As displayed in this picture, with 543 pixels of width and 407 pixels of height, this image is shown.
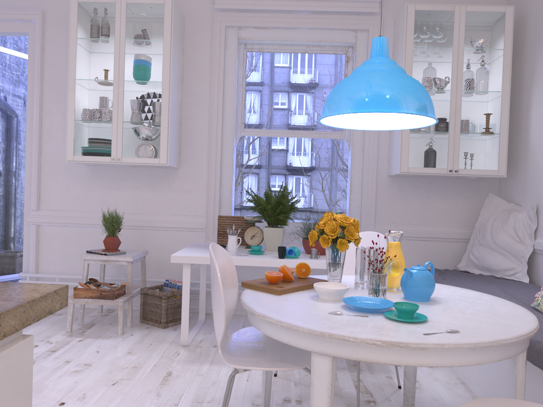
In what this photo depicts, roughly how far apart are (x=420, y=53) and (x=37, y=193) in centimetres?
339

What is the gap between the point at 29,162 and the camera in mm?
4174

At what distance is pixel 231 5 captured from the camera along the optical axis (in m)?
3.95

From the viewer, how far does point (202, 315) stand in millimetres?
3770

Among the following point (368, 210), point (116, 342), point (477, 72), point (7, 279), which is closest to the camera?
point (116, 342)

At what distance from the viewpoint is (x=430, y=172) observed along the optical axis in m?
3.62

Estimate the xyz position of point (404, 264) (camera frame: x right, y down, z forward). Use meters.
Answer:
(0.60, 0.27, 2.12)

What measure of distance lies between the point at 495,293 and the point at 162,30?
302 cm

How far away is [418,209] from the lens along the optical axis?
402 centimetres

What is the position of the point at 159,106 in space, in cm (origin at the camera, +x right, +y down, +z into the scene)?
(-87, -76, 368)

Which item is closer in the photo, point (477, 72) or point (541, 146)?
point (541, 146)

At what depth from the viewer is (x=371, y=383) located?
2.64 meters

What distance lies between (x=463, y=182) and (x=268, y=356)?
287 cm

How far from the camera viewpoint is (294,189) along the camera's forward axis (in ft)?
24.3

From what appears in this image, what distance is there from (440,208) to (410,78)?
215cm

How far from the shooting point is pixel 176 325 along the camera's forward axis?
11.9ft

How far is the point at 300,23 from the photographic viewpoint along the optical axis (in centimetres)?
402

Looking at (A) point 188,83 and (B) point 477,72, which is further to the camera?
(A) point 188,83

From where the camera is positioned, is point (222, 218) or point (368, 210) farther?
point (368, 210)

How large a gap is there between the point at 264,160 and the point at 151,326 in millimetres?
4214

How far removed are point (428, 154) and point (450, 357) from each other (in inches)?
97.4

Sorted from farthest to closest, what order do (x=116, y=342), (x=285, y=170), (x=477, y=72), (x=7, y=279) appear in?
(x=285, y=170), (x=7, y=279), (x=477, y=72), (x=116, y=342)

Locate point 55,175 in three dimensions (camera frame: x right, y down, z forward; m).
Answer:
(-1.89, -0.24, 4.12)
